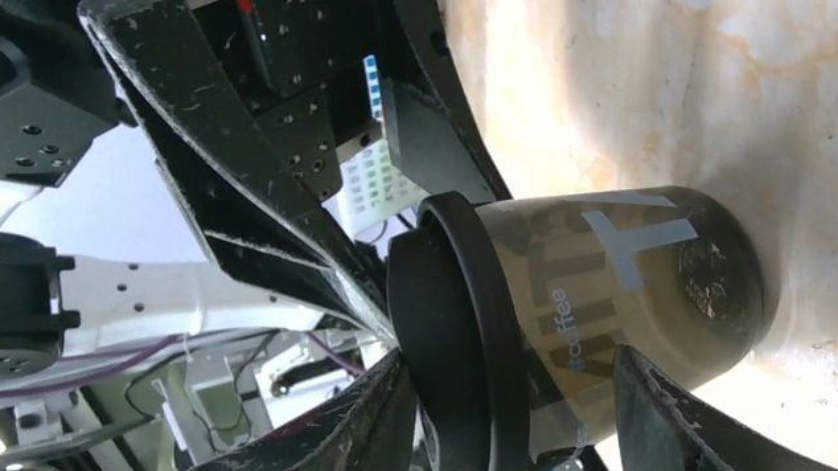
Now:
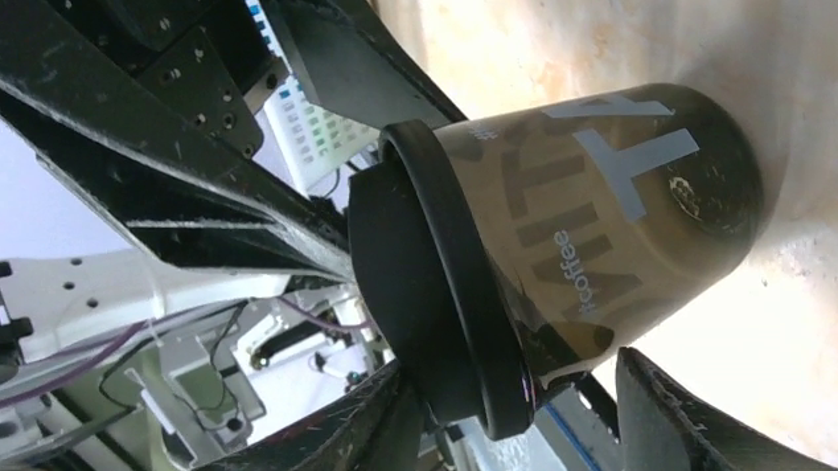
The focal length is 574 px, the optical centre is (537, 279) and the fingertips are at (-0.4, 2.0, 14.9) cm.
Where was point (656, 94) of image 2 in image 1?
[671, 193]
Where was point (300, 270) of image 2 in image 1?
[334, 311]
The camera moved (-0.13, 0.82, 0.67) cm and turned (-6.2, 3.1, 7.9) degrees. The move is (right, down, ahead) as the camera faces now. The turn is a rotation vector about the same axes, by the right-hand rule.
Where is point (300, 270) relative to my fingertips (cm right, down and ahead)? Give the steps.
In image 1: (334, 311)
Lens distortion: small
Corrected for the turn = (334, 311) rotated by (6.2, -3.1, -7.9) degrees = (301, 279)
Parallax in y = 279 − 270 = 9 px, too small to triangulate
Depth ≈ 18.4 cm
Right of the camera = (x − centre x) × depth ÷ focal length = (300 − 537) × 18.4 ÷ 574 = -7.6 cm
Down from the camera = (y − centre y) × depth ÷ focal length = (270 − 279) × 18.4 ÷ 574 = -0.3 cm
From the fingertips = (right, down, depth) − fingertips = (-7.6, -0.3, 18.4) − (-0.4, 2.0, 14.9) = (-7.2, -2.3, 3.5) cm
Is that point where the fingertips would close? no
